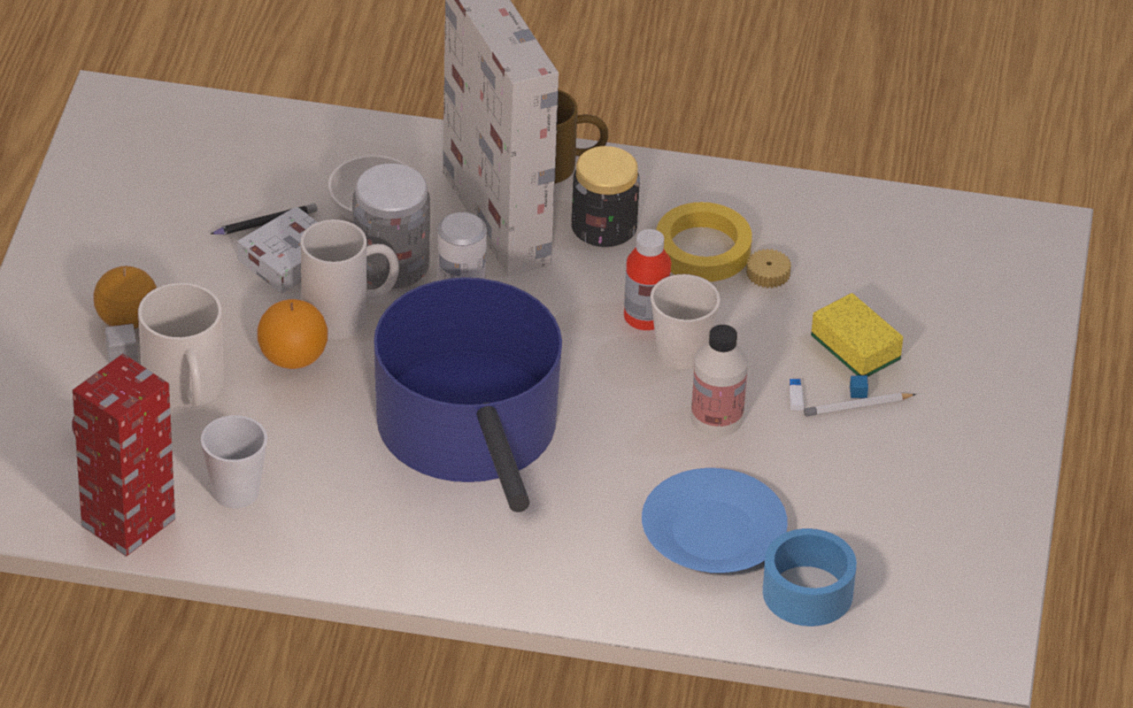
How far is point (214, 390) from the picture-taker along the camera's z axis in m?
4.60

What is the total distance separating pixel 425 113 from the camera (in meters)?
6.03

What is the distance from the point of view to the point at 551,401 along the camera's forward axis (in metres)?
4.52

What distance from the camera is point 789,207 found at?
15.940ft

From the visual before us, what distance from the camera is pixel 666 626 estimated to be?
4.38 meters

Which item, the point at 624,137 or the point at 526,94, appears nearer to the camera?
the point at 526,94

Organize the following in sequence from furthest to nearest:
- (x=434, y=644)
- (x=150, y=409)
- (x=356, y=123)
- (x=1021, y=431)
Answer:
(x=434, y=644) > (x=356, y=123) > (x=1021, y=431) > (x=150, y=409)

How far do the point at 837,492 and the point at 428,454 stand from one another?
1.433 feet

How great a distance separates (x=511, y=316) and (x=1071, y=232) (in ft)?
2.25

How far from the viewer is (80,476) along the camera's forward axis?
4.40 m

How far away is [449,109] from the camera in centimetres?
479.8

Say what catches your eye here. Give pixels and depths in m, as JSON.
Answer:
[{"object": "mug", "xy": [183, 342], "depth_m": 4.522}, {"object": "pencil", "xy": [856, 404], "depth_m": 4.617}]

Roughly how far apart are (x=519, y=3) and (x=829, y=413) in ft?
5.71

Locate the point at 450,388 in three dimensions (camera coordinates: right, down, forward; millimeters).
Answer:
(-126, 38, 4620)

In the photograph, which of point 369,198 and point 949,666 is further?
point 369,198

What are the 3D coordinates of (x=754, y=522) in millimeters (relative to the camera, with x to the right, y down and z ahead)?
(198, 178, 4486)

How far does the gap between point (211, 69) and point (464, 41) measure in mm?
1461

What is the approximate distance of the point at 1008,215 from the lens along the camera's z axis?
191.35 inches
